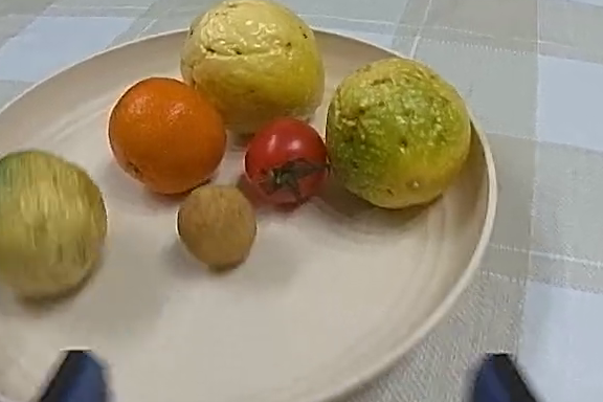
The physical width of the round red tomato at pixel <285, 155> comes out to 3 centimetres.
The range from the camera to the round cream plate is 20 centimetres.
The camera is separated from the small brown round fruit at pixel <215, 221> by 19 centimetres.
